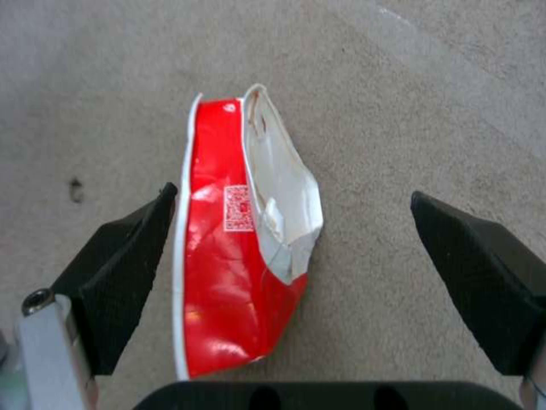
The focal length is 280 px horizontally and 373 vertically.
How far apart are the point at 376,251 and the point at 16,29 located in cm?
36.6

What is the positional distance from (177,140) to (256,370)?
14.1 centimetres

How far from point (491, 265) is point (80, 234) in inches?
9.04

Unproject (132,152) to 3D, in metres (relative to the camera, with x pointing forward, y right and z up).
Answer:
(0.218, -0.111, 0.031)

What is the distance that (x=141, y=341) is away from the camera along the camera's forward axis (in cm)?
17.0

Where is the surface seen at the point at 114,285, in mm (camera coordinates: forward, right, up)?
(79, -45, -17)

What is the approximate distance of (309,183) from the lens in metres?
0.195

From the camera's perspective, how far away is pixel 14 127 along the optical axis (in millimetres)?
229

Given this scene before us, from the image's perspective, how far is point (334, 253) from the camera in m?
0.186

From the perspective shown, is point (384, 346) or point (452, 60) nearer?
point (384, 346)

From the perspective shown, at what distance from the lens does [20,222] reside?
0.199m

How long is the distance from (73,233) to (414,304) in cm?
23.3

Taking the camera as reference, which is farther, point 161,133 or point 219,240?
point 161,133

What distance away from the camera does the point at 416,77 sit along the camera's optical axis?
0.784 ft

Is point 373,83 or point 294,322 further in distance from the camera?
point 373,83

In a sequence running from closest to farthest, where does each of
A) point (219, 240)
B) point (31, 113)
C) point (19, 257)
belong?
point (219, 240), point (19, 257), point (31, 113)

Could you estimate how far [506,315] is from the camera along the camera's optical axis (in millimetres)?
76

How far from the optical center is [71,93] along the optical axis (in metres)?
0.240

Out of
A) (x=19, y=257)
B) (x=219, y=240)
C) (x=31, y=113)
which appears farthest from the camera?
(x=31, y=113)

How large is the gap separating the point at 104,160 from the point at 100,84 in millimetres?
64

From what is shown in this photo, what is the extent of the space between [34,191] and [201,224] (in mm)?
145

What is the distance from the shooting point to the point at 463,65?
9.57 inches

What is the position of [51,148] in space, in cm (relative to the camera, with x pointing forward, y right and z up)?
(22.1, -17.8, 3.5)
